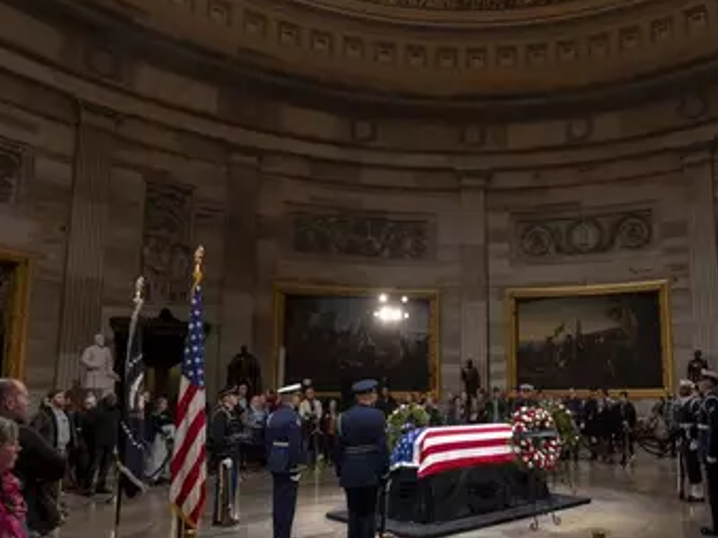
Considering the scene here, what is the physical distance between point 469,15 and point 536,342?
10.3 m

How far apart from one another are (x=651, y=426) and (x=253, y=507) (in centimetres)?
1101

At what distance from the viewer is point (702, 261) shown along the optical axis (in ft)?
56.8

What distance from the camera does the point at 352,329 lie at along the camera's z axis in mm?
19873

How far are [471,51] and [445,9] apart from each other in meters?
1.57

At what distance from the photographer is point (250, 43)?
20.0m

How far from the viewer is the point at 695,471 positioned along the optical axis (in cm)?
991

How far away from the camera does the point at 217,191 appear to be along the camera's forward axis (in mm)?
19283

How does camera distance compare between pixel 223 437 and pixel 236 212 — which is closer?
pixel 223 437

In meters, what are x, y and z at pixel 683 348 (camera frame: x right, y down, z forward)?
(8.91, 2.17, 17.29)

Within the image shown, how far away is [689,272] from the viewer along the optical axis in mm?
17613

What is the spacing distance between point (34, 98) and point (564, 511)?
46.4 feet

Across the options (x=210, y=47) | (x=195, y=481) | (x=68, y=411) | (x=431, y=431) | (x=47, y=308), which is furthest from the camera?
(x=210, y=47)

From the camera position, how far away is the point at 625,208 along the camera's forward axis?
1906cm

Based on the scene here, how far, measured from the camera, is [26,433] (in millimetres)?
4462

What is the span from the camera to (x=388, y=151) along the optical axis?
69.7 feet

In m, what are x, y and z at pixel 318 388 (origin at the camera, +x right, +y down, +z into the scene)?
(-1.03, 3.37, 19.22)

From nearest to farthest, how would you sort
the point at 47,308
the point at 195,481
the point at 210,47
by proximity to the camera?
1. the point at 195,481
2. the point at 47,308
3. the point at 210,47

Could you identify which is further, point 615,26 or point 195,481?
point 615,26

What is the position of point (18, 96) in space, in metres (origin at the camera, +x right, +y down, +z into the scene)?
(-7.07, -3.63, 16.22)

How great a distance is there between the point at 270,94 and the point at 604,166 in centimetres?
1002

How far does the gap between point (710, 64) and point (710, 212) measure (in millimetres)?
4016

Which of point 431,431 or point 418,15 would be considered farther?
point 418,15
